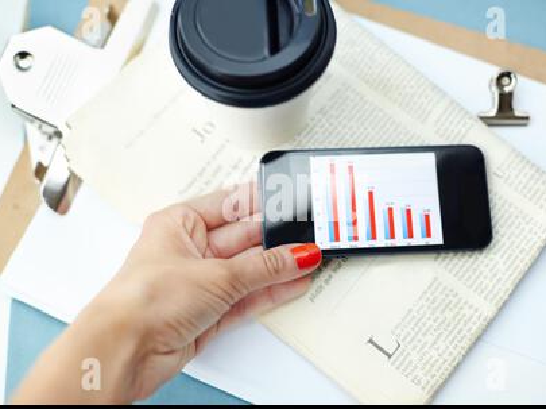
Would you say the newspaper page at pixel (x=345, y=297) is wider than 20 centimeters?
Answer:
Nope
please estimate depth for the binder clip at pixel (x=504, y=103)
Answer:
Approx. 53.1 centimeters
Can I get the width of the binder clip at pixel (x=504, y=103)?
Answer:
Approx. 3.1 centimeters
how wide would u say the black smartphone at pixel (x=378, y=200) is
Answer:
Approx. 5.7 centimeters
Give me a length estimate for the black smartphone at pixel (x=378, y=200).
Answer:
Approx. 12.6 centimeters
